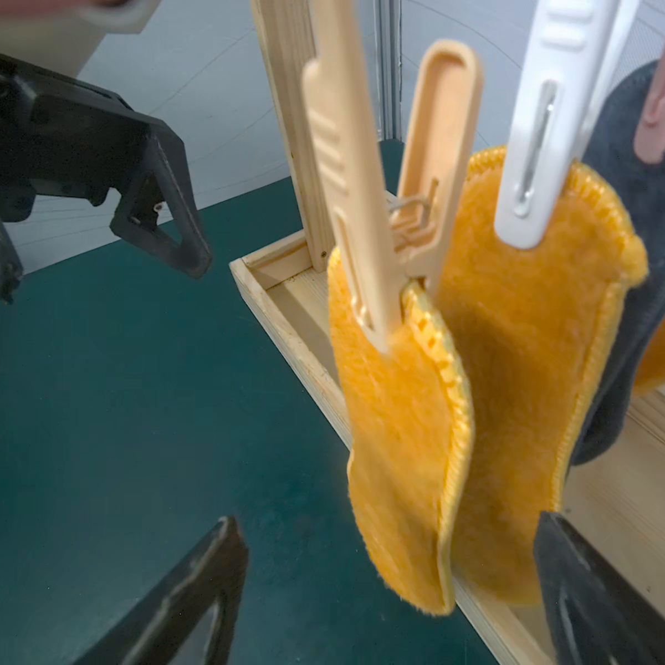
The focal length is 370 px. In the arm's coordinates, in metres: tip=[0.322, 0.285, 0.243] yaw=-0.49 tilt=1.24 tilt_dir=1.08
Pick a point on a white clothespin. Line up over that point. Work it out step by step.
White clothespin: pixel (577, 37)
Going straight down, the gripper lands at: (384, 651)
Offset right in the picture ≈ 0.034 m
Offset up in the picture ≈ 0.055 m
Picture right, in the arm's axes = (cos(yaw), sin(yaw)) = (cos(-0.49), sin(-0.49)) = (0.882, -0.471)
Picture up, in the arm's axes = (-sin(yaw), cos(yaw)) = (0.471, 0.882)
Move = offset right × picture right + offset up × picture up = 0.034 × (0.882, -0.471) + 0.055 × (0.471, 0.882) = (0.056, 0.032) m
Goal = tip + move = (0.322, 0.285) + (0.056, 0.032) = (0.378, 0.317) m
Length of the move = √(0.056² + 0.032²) = 0.064 m
Lined up before moving (within 0.02 m)? 0.064 ≥ 0.02, so no
